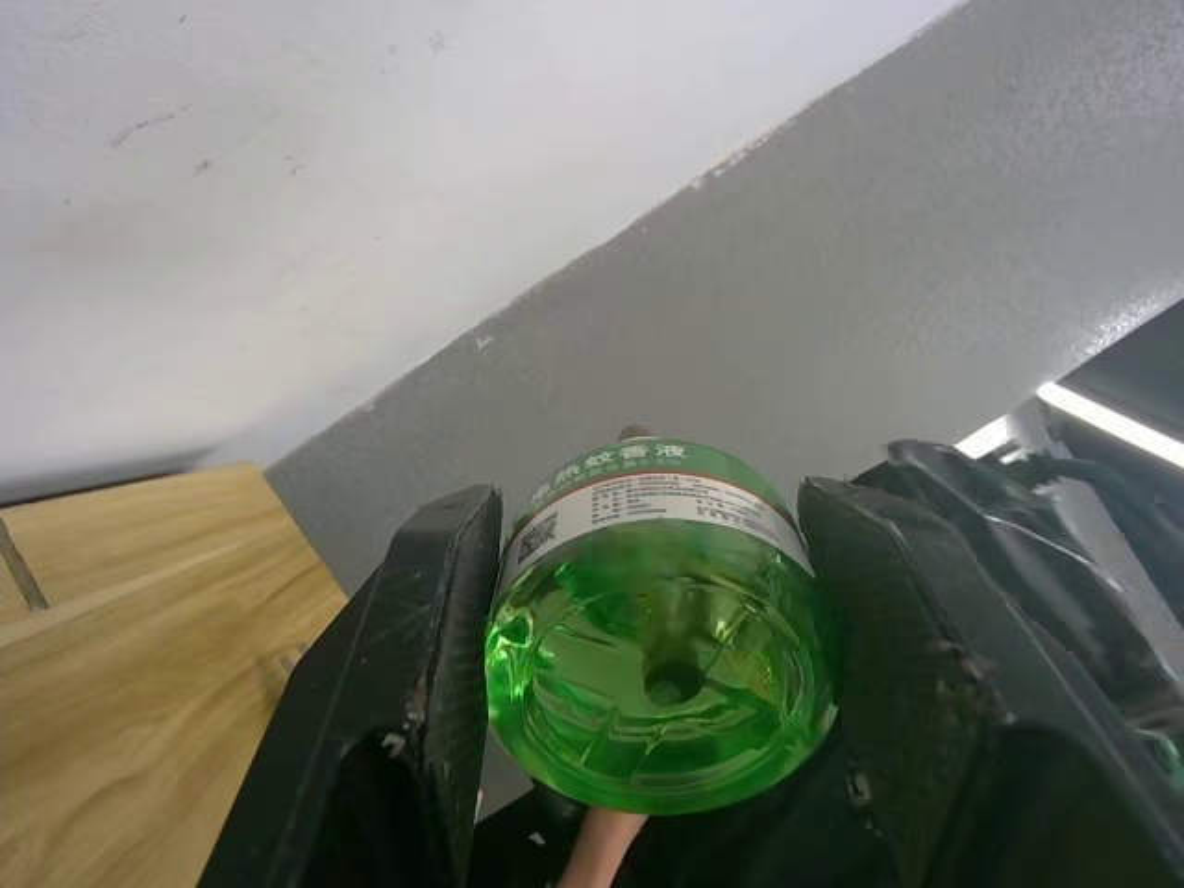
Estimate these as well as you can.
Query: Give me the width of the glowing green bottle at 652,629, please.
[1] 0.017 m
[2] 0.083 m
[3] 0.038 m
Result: [3]
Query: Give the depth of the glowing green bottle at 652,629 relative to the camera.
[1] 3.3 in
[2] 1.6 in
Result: [1]
